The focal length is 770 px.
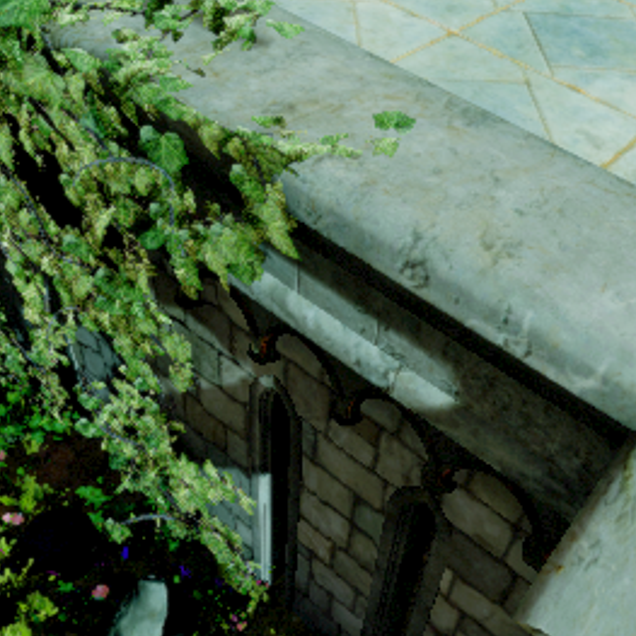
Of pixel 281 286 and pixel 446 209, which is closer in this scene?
pixel 446 209

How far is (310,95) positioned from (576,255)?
111 centimetres

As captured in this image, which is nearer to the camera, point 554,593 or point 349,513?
point 554,593

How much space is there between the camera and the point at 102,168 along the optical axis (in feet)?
9.91

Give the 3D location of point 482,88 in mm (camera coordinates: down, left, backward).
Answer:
(-902, -660, -2989)

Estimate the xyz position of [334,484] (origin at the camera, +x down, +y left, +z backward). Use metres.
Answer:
(0.88, -0.11, -4.09)

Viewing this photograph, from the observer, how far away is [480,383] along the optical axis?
2.51 m

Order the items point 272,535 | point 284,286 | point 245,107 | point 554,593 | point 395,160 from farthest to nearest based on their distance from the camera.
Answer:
point 272,535 → point 284,286 → point 245,107 → point 395,160 → point 554,593

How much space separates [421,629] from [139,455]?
2.48m

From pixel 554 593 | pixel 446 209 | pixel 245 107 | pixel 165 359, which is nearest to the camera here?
pixel 554 593

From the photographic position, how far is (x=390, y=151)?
248 cm

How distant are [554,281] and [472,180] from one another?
0.50m

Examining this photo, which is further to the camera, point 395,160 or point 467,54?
point 467,54

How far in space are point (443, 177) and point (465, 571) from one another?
206 cm

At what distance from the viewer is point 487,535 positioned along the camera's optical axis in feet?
11.0

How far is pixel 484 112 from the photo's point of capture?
2.72 m

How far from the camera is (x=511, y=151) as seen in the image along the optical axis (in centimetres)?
255

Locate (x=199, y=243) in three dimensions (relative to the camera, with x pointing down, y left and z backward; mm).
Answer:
(-260, 392, -2758)

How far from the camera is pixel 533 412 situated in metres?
2.40

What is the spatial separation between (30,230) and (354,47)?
7.63 feet

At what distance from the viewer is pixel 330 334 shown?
2.92 metres

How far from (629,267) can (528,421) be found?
602 mm

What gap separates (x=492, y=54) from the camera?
3.20m
